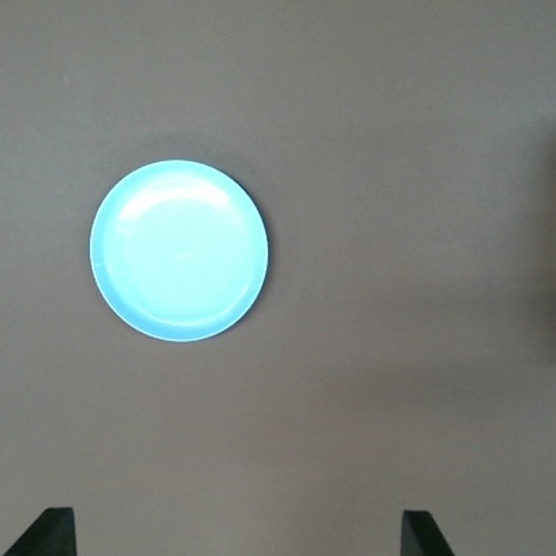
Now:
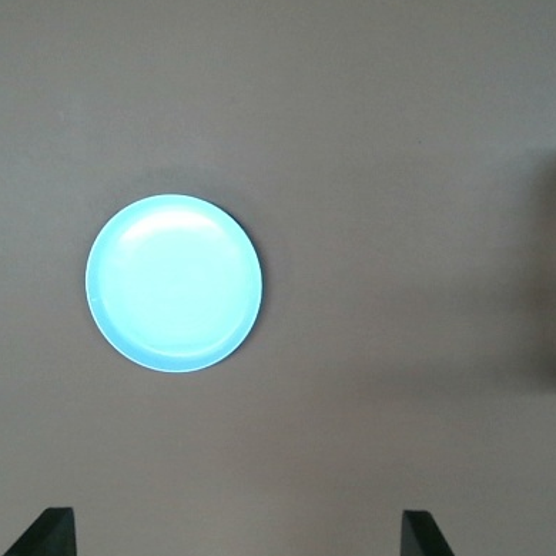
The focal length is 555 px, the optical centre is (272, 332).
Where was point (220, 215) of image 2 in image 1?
[226, 182]
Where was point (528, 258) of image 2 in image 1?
[538, 228]
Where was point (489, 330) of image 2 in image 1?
[498, 300]
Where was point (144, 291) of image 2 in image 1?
[149, 259]
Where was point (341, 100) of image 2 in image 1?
[350, 64]
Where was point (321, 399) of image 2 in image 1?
[327, 371]
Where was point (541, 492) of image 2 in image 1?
[548, 466]
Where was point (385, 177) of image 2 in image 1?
[394, 144]
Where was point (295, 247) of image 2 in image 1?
[302, 215]
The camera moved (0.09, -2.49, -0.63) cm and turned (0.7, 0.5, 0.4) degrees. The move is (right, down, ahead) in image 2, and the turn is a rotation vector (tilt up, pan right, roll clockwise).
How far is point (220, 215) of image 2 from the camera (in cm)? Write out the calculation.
Same point in image 1: (226, 182)
Lens distortion: small
Corrected for the turn = (226, 182) rotated by (-0.7, -0.5, -0.4) degrees = (220, 189)
Shift in y = 189 − 215 = -26 px
Pixels from centre = 189 − 332 = -143 px
Depth = (focal length × move down − pixels from centre × move ahead) ÷ shift = (555 × (-2.49) − (-143) × (-0.63)) ÷ (-26) = (-1381.95 − 90.09) ÷ (-26) = -1472.04 ÷ (-26) = 56.6 cm
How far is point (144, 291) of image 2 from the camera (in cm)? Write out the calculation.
Same point in image 1: (149, 259)
Lens distortion: small
Corrected for the turn = (149, 259) rotated by (-0.7, -0.5, -0.4) degrees = (144, 267)
Shift in y = 267 − 291 = -24 px
Pixels from centre = 267 − 332 = -65 px
Depth = (focal length × move down − pixels from centre × move ahead) ÷ shift = (555 × (-2.49) − (-65) × (-0.63)) ÷ (-24) = (-1381.95 − 40.95) ÷ (-24) = -1422.9 ÷ (-24) = 59.3 cm
